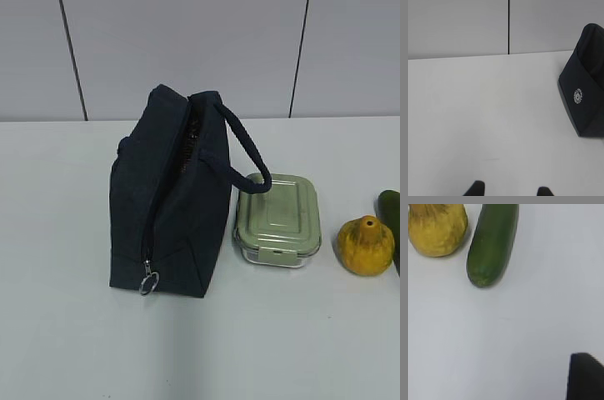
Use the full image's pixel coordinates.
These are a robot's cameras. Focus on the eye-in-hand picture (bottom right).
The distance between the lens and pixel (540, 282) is 414 millimeters.
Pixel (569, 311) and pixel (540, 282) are 46 millimeters apart.
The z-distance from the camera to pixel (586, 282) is 417 millimeters.
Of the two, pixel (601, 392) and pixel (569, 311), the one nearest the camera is pixel (601, 392).
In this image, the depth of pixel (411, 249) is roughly 431 millimeters.
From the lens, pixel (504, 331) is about 376 millimeters away.
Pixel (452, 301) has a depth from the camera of 393 millimeters.
